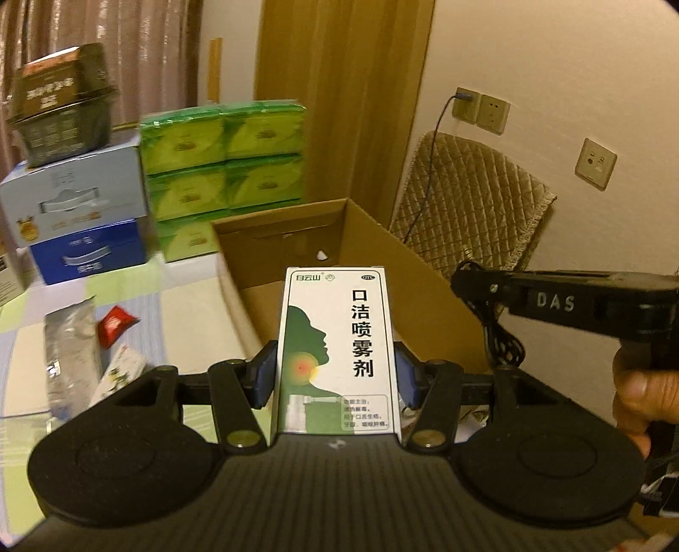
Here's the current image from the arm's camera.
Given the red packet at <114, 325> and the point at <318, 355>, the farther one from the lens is the red packet at <114, 325>.
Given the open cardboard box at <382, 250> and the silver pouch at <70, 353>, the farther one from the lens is the open cardboard box.
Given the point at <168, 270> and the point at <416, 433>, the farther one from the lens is the point at <168, 270>.
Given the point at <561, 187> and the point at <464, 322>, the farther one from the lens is the point at <561, 187>.
